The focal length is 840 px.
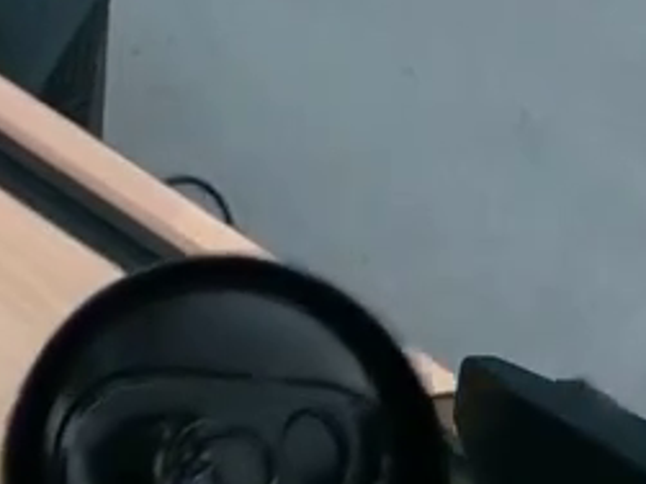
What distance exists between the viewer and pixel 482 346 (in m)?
1.290

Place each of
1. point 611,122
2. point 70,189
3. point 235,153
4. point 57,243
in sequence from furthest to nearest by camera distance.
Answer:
1. point 611,122
2. point 235,153
3. point 70,189
4. point 57,243

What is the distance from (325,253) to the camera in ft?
4.116

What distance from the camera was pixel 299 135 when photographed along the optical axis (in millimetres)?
1282

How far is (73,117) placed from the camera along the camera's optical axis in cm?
77.5

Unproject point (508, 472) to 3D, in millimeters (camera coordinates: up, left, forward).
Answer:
(-26, -20, 103)

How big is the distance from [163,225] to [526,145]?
1.151 m

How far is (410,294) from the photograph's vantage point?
1.276m

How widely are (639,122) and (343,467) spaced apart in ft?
4.667

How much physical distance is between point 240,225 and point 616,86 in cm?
64.8

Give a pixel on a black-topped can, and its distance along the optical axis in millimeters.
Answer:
[222, 469], 112 millimeters

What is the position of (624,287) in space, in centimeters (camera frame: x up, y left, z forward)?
(-6.7, -43.4, 136.7)

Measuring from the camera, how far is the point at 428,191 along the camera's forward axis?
131.7cm

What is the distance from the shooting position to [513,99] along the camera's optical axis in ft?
4.559

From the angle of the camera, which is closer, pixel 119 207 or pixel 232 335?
pixel 232 335

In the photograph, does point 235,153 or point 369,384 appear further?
point 235,153

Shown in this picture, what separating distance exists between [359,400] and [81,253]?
0.164 m

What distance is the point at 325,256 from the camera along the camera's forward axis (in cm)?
125.4
